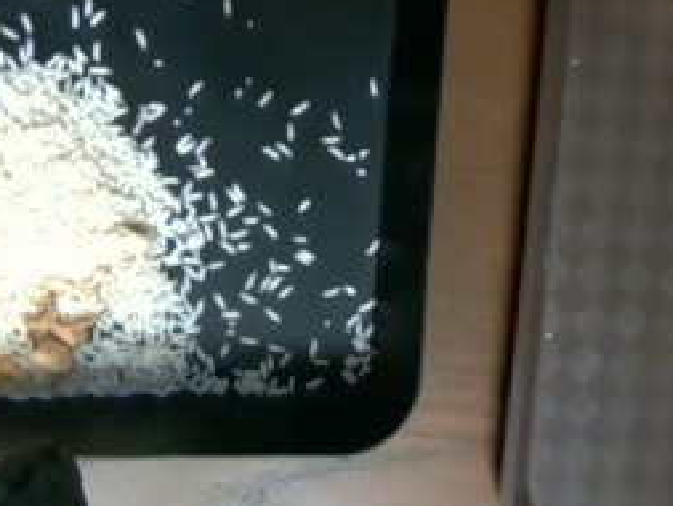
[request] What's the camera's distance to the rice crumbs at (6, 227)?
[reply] 30cm
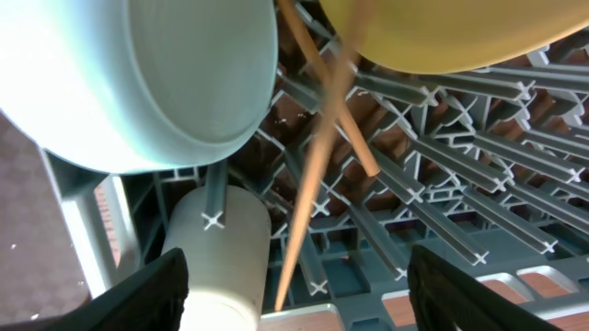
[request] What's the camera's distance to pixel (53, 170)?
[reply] 11cm
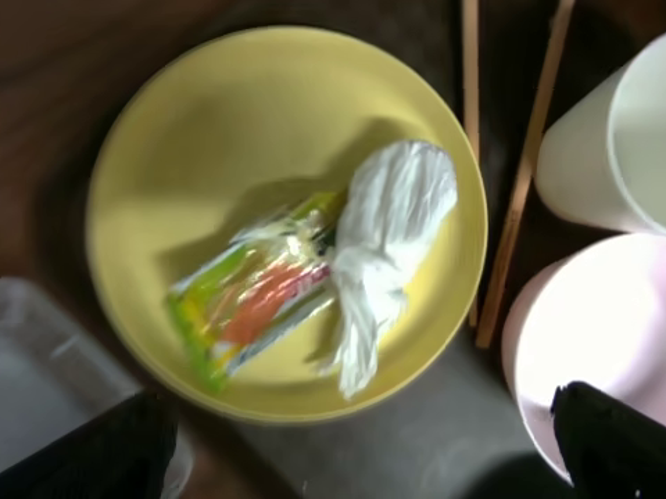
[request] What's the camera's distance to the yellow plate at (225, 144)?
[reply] 23cm
